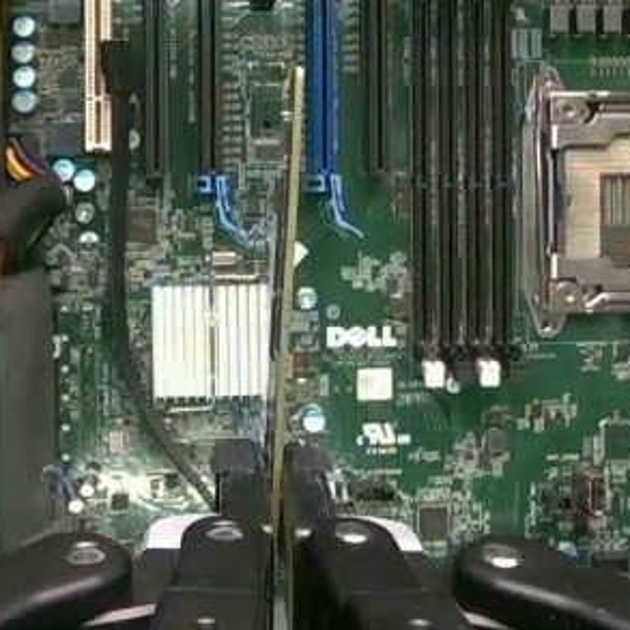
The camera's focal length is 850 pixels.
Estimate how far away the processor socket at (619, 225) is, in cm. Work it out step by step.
Actual size ≈ 8.3 cm
Edges: (618, 94), (621, 311)
Apparent size = √((621 - 618)² + (311 - 94)²) = 217 px
Distance = focal length × actual size / apparent size = 850 × 8.3 / 217 = 32.5 cm
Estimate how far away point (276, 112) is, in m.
0.319
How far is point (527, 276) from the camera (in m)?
0.322
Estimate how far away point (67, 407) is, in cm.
31.7
